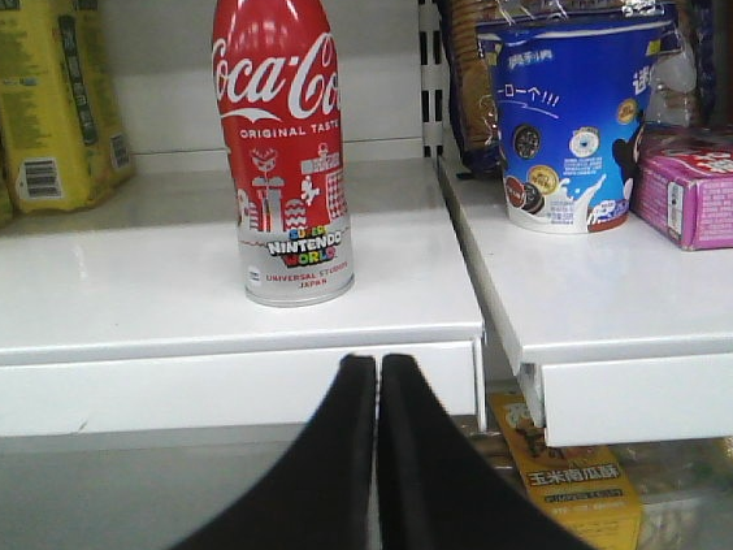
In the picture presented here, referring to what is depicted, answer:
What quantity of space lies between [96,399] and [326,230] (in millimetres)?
114

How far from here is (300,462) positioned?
0.081m

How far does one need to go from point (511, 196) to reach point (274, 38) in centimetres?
17.3

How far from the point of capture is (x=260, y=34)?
245mm

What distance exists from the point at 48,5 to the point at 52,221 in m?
0.146

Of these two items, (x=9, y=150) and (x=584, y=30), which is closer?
(x=584, y=30)

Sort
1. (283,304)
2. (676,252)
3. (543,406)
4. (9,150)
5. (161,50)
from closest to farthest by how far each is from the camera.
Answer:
(543,406)
(283,304)
(676,252)
(9,150)
(161,50)

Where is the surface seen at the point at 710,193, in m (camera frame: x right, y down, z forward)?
(0.159, -0.038, 0.296)

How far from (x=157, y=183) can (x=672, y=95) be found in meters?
0.409

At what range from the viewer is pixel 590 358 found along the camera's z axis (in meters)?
0.232

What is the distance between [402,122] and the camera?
56.7cm

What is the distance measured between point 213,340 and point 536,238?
179 mm

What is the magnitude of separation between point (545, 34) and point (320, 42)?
114 mm

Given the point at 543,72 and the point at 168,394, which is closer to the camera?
the point at 168,394

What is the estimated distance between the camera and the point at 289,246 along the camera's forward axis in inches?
10.83

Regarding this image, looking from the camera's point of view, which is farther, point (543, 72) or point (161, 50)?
point (161, 50)

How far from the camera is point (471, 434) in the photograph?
538 millimetres

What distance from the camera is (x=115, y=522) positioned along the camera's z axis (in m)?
0.610

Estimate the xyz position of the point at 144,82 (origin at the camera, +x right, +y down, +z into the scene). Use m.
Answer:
(-0.193, -0.168, 0.558)

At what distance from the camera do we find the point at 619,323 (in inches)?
9.72

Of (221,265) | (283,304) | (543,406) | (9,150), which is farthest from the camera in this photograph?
(9,150)

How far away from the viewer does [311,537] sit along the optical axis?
6.5cm

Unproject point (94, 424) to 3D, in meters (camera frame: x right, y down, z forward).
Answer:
(-0.107, 0.059, 0.262)
